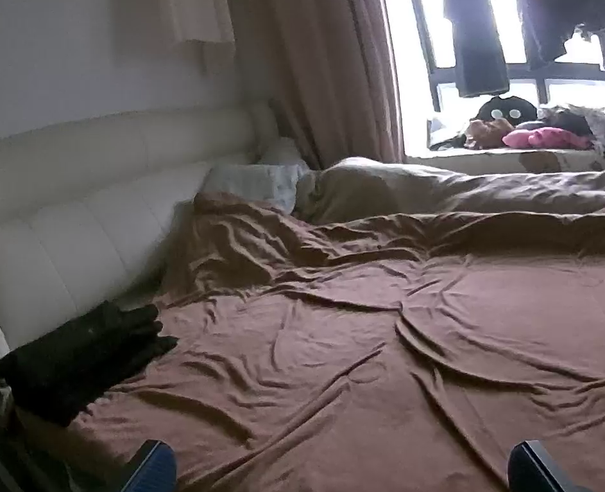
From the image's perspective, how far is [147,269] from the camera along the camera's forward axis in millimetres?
1262

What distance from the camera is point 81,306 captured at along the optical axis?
1.03 meters

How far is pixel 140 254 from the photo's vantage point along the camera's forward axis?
4.121 feet

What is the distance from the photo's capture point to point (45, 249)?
0.98 meters

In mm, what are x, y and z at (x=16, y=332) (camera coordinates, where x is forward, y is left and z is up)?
(848, 754, -174)

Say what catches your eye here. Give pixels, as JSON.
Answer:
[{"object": "bed", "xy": [410, 344]}]

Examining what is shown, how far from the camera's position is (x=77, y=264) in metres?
1.06

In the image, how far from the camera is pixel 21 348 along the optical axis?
25.30 inches

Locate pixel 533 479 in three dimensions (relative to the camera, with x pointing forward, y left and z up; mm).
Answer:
(82, -62, -60)

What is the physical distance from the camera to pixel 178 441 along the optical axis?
1.433 ft

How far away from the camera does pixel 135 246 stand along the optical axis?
1246mm
